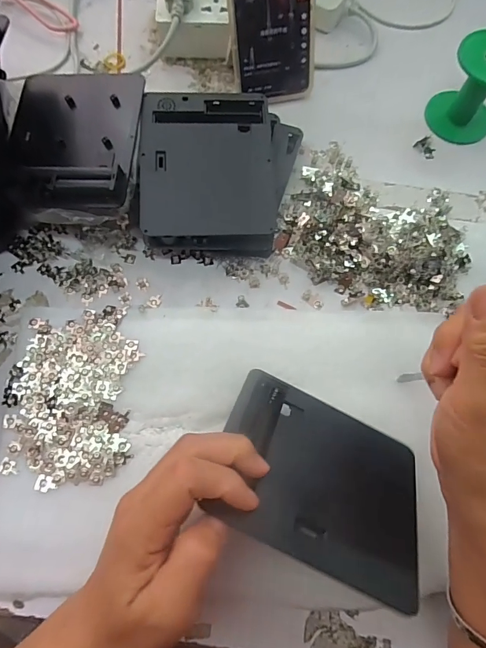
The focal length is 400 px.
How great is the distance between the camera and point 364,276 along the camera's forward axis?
1.164 feet

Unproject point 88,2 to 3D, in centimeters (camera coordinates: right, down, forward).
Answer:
(-18.0, -37.3, 46.0)

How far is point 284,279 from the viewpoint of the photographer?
0.360 meters

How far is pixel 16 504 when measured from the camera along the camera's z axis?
28.5 cm

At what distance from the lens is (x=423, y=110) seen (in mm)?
427

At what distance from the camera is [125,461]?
11.74 inches

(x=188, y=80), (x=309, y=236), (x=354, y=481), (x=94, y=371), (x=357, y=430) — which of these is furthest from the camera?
(x=188, y=80)

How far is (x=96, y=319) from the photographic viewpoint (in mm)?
334

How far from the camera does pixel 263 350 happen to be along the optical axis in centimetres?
32.6

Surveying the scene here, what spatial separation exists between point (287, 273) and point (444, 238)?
6.02 inches

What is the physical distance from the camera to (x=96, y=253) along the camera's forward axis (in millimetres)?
356

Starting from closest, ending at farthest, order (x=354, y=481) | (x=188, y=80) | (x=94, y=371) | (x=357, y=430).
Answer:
(x=354, y=481), (x=357, y=430), (x=94, y=371), (x=188, y=80)

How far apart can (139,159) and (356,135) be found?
0.228 metres

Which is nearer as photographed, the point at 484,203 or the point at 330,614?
the point at 330,614

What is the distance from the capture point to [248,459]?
0.227 meters

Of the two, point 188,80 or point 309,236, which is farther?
point 188,80

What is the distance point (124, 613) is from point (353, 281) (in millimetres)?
287

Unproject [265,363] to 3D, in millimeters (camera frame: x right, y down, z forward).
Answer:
(19, 32, 324)

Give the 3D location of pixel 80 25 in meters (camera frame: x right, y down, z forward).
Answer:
(-0.183, -0.337, 0.446)

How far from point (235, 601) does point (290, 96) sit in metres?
0.464

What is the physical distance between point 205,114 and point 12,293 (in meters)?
0.230

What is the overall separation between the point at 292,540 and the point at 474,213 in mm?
348

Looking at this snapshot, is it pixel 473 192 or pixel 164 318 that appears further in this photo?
pixel 473 192
